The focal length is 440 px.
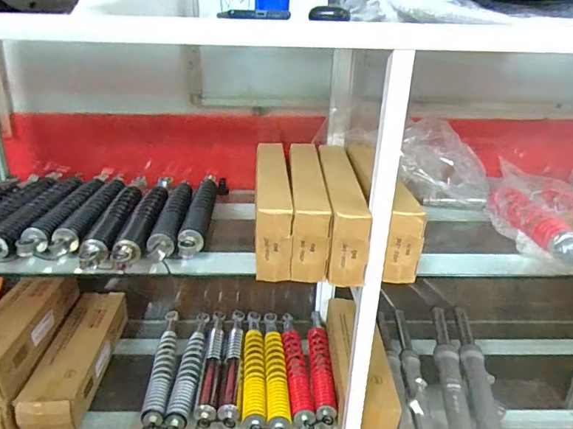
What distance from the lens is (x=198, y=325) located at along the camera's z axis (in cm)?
107.7

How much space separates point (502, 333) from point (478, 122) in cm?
54.2

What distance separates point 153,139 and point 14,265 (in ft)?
1.398

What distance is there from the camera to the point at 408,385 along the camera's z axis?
0.923m

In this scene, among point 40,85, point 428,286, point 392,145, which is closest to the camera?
point 392,145

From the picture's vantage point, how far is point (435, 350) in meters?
1.008

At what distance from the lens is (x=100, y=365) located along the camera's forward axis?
0.898m

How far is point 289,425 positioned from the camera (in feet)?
2.668

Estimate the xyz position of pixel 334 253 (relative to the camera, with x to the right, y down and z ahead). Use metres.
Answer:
(0.068, 0.056, 0.634)

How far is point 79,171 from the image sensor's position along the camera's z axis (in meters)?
0.985

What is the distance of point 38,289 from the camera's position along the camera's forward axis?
36.05 inches

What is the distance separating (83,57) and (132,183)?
13.95 inches

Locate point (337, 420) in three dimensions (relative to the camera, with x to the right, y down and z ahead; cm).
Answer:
(9.5, 38.9, 83.5)

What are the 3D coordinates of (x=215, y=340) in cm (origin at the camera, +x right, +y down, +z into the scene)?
(-16.5, 29.3, 101.6)

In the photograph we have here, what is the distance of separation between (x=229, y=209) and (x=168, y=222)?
235 mm

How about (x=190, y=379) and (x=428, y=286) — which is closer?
(x=190, y=379)

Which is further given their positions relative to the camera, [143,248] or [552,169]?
[552,169]

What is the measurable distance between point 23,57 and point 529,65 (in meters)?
1.128

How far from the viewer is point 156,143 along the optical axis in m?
1.009

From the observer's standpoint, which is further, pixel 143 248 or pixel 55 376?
pixel 55 376

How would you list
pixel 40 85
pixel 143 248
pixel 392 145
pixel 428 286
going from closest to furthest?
pixel 392 145 < pixel 143 248 < pixel 40 85 < pixel 428 286

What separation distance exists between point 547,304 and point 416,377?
44.8 centimetres

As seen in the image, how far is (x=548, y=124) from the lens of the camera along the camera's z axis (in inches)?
42.61
